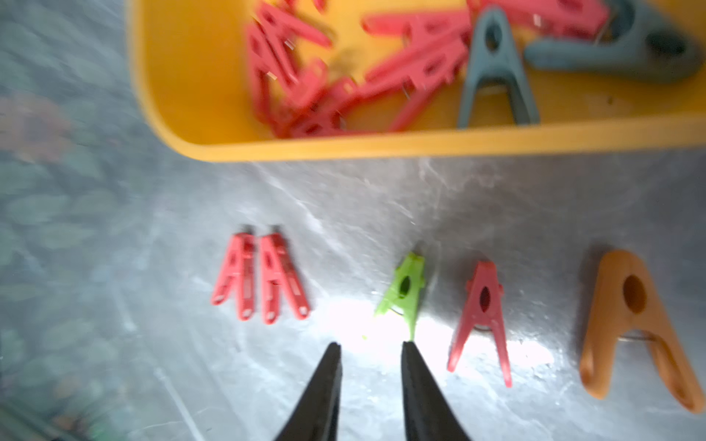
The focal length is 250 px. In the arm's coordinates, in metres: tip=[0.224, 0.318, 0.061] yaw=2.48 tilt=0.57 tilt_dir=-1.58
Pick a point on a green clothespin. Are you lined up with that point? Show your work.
Green clothespin: pixel (400, 299)
Going straight down, the gripper lands at: (363, 356)
Offset right in the picture ≈ 0.005 m
Offset up in the picture ≈ 0.009 m
Picture right, in the arm's axes = (cos(yaw), sin(yaw)) = (cos(2.48), sin(2.48)) = (-0.789, 0.614)
Picture up, in the arm's axes = (-sin(yaw), cos(yaw)) = (-0.614, -0.789)
Move = offset right × picture right + offset up × picture up = 0.005 × (-0.789, 0.614) + 0.009 × (-0.614, -0.789) = (-0.009, -0.004) m
Target = tip + move = (0.224, 0.318) + (-0.009, -0.004) = (0.215, 0.314) m
Length of the move = √((-0.009)² + (-0.004)²) = 0.010 m
Lined up (within 0.02 m)? 0.010 < 0.02, so yes
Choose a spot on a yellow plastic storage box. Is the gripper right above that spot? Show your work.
Yellow plastic storage box: pixel (601, 114)
Going straight down, the gripper lands at: (363, 356)
Offset right in the picture ≈ 0.090 m
Offset up in the picture ≈ 0.093 m
Picture right, in the arm's axes = (cos(yaw), sin(yaw)) = (cos(2.48), sin(2.48)) = (-0.789, 0.614)
Picture up, in the arm's axes = (-sin(yaw), cos(yaw)) = (-0.614, -0.789)
Move = offset right × picture right + offset up × picture up = 0.090 × (-0.789, 0.614) + 0.093 × (-0.614, -0.789) = (-0.128, -0.018) m
Target = tip + move = (0.224, 0.318) + (-0.128, -0.018) = (0.096, 0.300) m
Length of the move = √((-0.128)² + (-0.018)²) = 0.129 m
Lined up (within 0.02 m)? 0.129 ≥ 0.02, so no
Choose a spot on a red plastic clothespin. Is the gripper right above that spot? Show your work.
Red plastic clothespin: pixel (280, 279)
Going straight down, the gripper lands at: (363, 356)
Offset right in the picture ≈ -0.071 m
Offset up in the picture ≈ 0.012 m
Picture right, in the arm's axes = (cos(yaw), sin(yaw)) = (cos(2.48), sin(2.48)) = (-0.789, 0.614)
Picture up, in the arm's axes = (-sin(yaw), cos(yaw)) = (-0.614, -0.789)
Move = offset right × picture right + offset up × picture up = -0.071 × (-0.789, 0.614) + 0.012 × (-0.614, -0.789) = (0.049, -0.053) m
Target = tip + move = (0.224, 0.318) + (0.049, -0.053) = (0.273, 0.265) m
Length of the move = √(0.049² + (-0.053)²) = 0.072 m
Lined up (within 0.02 m)? 0.072 ≥ 0.02, so no
